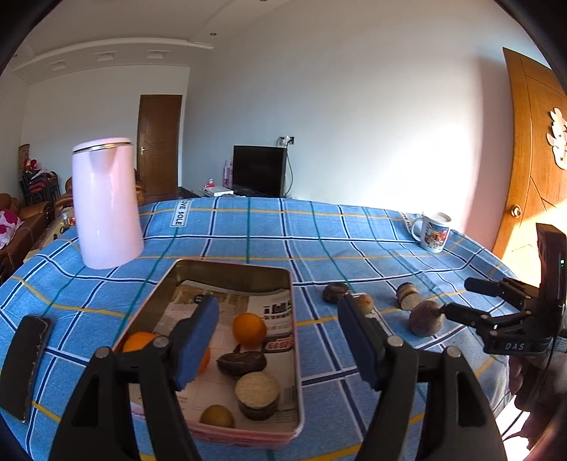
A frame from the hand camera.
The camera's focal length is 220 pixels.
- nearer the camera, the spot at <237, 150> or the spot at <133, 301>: the spot at <133, 301>
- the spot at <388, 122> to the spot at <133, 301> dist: 1.497 metres
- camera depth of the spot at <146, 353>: 0.063 metres
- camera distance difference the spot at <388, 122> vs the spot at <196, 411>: 0.960 metres
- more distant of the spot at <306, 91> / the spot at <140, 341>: the spot at <306, 91>
